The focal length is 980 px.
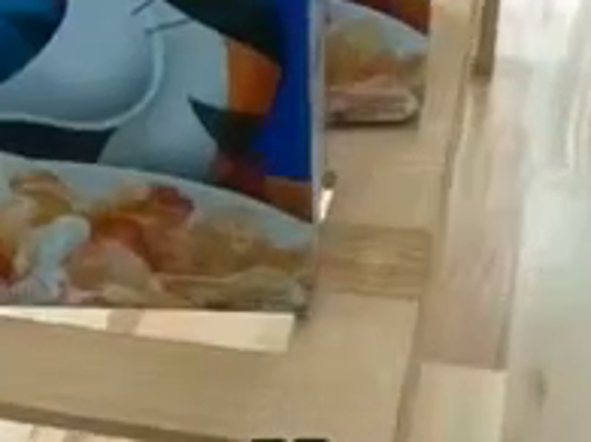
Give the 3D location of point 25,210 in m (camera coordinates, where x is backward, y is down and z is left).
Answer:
(-0.122, -0.001, 0.034)

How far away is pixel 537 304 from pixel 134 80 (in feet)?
0.92

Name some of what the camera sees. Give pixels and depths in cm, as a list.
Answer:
- blue box (53,10): 10.5 cm

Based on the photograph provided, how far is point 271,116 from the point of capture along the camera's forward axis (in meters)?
0.11

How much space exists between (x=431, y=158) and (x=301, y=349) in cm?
4.9

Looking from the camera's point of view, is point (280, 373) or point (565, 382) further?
point (565, 382)

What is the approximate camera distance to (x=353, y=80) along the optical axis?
167 mm

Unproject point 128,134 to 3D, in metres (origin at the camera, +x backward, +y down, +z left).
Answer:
(-0.114, -0.010, 0.020)

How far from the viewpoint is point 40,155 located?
0.12m

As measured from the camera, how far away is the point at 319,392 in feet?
0.40

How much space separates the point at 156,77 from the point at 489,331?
0.876ft

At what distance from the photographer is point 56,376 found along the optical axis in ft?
0.41

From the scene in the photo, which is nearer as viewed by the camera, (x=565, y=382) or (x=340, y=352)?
(x=340, y=352)

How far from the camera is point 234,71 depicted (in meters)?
0.11

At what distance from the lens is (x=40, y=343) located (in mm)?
130

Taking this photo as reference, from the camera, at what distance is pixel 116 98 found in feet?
0.37

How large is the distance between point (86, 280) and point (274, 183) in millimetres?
30
